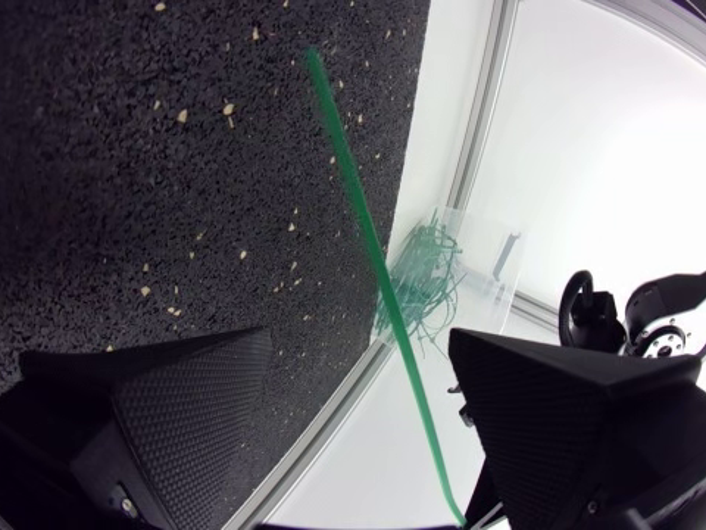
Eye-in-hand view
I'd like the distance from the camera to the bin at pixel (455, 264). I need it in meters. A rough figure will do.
approximately 0.46 m
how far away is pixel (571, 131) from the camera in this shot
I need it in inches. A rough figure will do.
approximately 20 in
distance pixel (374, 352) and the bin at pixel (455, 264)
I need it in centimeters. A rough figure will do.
approximately 27 cm
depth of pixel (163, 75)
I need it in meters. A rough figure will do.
approximately 0.08 m
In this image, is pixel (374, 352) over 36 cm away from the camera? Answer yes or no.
yes
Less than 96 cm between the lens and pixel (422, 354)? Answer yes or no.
yes
